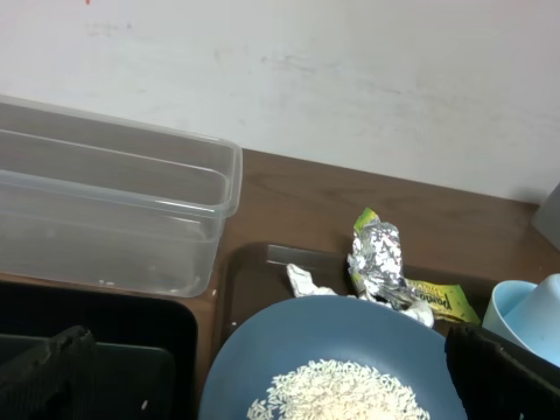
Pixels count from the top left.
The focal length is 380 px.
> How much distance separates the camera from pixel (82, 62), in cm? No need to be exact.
53 centimeters.
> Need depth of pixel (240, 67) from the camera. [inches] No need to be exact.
22 inches.
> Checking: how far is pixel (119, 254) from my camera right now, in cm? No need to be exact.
29 centimeters.
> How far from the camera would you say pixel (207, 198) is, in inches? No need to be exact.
15 inches.
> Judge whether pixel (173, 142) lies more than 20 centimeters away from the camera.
Yes.
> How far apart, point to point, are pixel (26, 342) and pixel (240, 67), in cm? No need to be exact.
44 centimeters.
